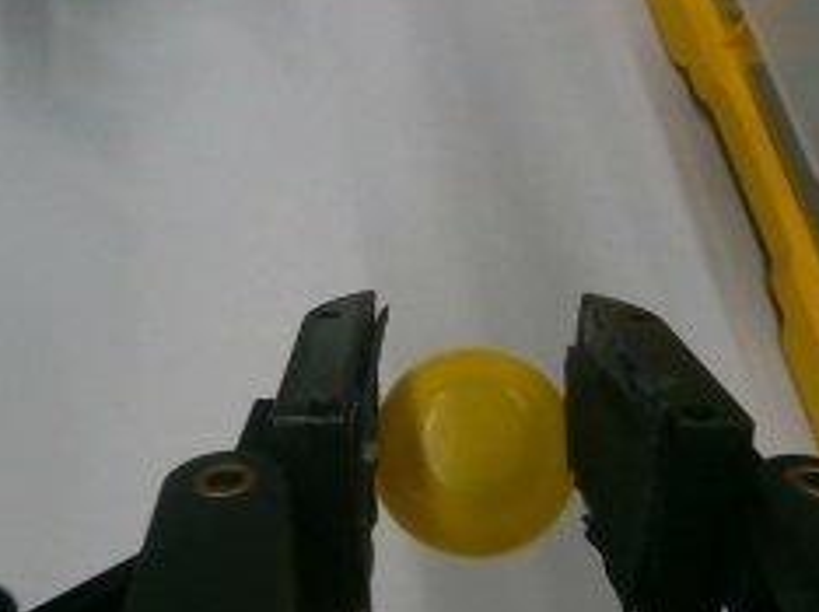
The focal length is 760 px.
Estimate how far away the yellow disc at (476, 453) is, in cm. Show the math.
Actual size ≈ 2.2 cm
Edges: (476, 351), (476, 554)
Apparent size = 554 - 351 = 203 px
Distance from the camera = focal length × actual size / apparent size = 760 × 2.2 / 203 = 8.2 cm
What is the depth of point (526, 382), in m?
0.087
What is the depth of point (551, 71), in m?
0.350
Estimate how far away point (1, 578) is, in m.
0.242
